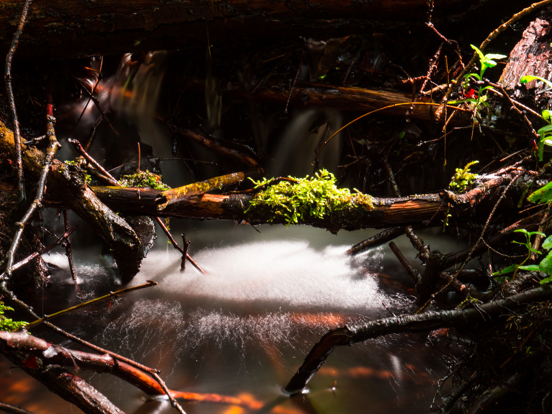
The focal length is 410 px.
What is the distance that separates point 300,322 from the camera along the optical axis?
10.3 feet

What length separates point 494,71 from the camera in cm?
383

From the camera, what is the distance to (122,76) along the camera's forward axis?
435 cm

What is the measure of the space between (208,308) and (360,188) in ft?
6.65

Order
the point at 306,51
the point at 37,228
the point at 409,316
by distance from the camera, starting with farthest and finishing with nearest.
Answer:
the point at 306,51
the point at 37,228
the point at 409,316

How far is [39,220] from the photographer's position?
3339 millimetres

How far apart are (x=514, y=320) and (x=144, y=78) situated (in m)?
3.89

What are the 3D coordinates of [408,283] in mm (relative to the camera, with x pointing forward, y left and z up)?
(3701, -1170, -673)

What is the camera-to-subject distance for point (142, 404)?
2287mm

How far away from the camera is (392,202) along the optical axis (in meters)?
2.88

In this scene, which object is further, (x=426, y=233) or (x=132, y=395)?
(x=426, y=233)

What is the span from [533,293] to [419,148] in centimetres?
213

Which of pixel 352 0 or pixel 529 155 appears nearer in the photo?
pixel 529 155

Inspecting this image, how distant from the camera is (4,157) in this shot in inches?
124

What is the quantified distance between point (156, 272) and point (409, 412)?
2421 millimetres

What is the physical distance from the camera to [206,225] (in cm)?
459

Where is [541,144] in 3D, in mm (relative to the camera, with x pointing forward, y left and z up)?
(2150, -1356, 322)

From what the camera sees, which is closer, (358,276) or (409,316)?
(409,316)

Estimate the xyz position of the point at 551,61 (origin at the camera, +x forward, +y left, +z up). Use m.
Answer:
(3.28, -2.16, 1.14)

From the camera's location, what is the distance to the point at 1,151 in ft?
10.3

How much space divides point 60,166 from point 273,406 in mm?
2059

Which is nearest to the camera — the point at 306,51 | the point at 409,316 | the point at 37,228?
the point at 409,316

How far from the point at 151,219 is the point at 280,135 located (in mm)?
1660
